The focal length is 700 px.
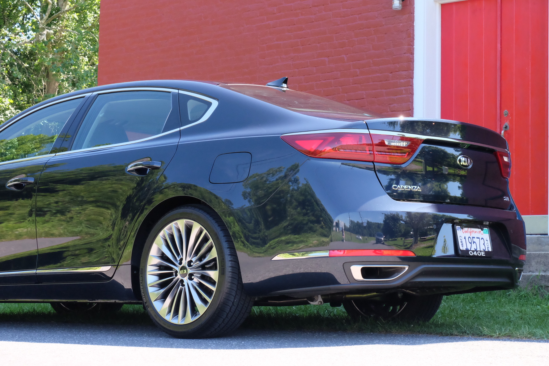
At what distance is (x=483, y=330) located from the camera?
3980mm

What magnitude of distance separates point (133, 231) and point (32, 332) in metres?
1.10

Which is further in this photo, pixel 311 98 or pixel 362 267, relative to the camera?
pixel 311 98

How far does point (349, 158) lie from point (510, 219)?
1119 mm

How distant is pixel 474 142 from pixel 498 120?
13.3 feet

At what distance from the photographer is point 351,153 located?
3.44 metres

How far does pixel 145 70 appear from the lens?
35.5 ft

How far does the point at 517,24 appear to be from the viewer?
7.54 meters

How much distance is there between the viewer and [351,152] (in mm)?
3443

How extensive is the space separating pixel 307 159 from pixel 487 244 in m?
1.11

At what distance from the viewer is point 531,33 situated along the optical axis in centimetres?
745

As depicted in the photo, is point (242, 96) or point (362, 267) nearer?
point (362, 267)

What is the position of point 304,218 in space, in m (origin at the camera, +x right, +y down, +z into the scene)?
(0.15, 0.17, 3.44)

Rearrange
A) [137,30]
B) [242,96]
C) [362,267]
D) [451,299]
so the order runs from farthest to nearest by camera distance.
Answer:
[137,30] → [451,299] → [242,96] → [362,267]

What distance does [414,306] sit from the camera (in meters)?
4.48

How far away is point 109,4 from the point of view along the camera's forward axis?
1149 centimetres

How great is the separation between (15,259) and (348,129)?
2474 mm

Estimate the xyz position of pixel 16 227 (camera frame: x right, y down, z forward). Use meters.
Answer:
(-1.69, 0.30, 4.57)

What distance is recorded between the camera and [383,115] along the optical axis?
4.07 metres

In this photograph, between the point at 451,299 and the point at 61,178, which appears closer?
the point at 61,178

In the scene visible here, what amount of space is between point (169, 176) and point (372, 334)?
148cm

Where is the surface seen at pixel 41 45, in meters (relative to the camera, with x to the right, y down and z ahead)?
(-7.67, -4.54, 22.94)

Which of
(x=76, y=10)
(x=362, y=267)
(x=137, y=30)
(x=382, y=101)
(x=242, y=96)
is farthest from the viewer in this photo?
(x=76, y=10)
